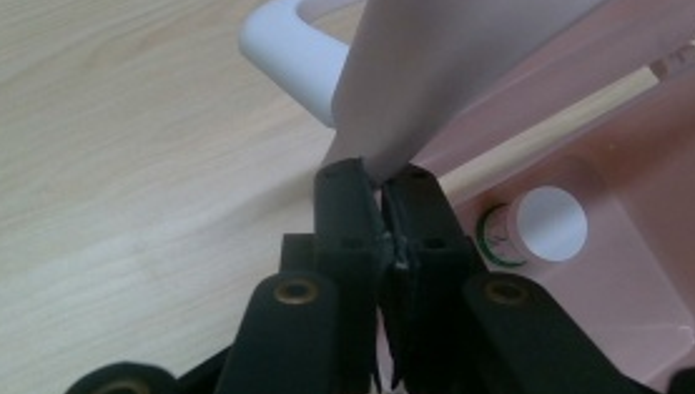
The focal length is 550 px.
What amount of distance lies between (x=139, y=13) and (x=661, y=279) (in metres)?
0.375

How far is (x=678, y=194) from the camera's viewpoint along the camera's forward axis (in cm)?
32.8

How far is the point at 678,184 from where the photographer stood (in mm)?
324

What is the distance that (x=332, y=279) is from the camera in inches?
3.19

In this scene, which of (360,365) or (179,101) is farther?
(179,101)

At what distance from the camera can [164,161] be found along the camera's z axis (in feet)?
1.058

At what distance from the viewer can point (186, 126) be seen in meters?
0.330

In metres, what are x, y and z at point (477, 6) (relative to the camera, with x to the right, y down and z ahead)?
(0.018, -0.026, 0.073)

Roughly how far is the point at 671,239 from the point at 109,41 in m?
0.371

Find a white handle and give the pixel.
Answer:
[297, 46]

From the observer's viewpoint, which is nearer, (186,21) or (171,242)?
(171,242)

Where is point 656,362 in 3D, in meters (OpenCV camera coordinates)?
(0.187, 0.101, 0.345)

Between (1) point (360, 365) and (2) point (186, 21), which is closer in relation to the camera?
(1) point (360, 365)

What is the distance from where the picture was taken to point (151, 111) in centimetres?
32.8

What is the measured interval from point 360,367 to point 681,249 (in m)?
0.327

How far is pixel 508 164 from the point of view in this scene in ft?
1.171

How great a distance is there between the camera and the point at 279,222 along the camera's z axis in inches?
12.89

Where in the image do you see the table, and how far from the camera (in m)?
(41, 121), 0.315 m

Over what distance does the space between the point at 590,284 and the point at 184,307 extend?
24.7cm
